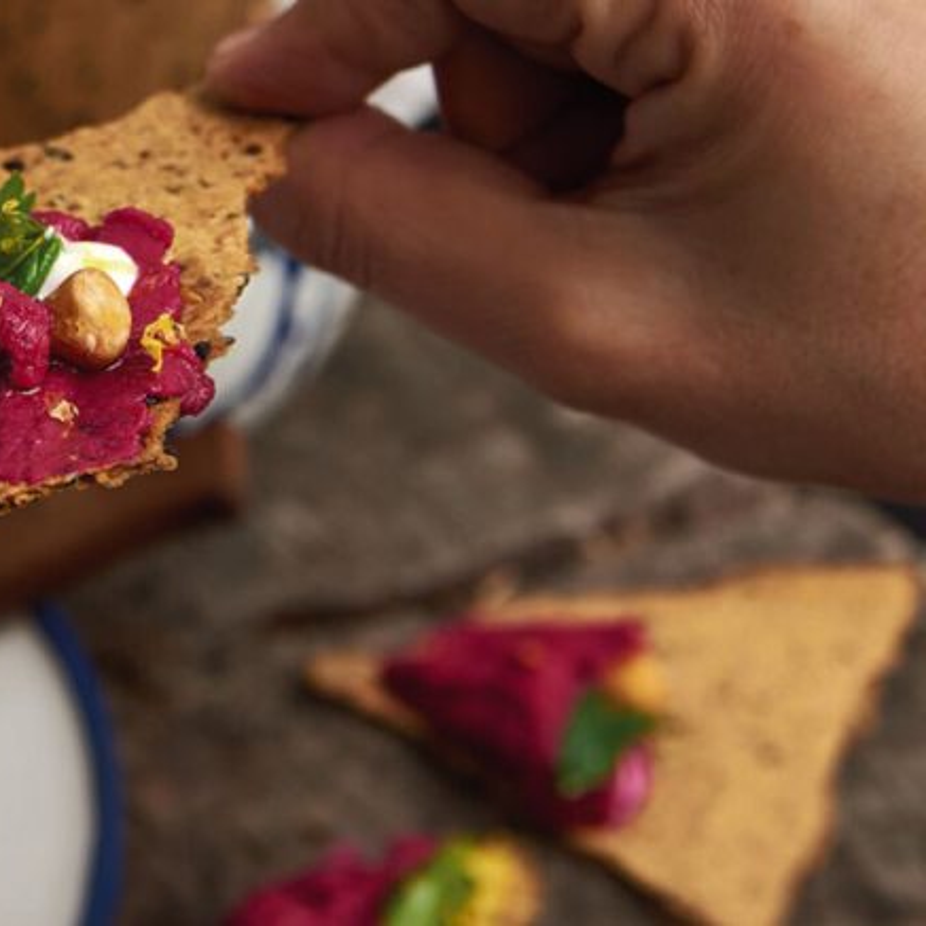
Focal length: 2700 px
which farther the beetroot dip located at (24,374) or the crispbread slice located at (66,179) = the crispbread slice
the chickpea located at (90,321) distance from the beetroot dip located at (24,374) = 1.1 cm
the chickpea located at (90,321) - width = 1.0 cm
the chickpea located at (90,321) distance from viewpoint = 35.6 cm
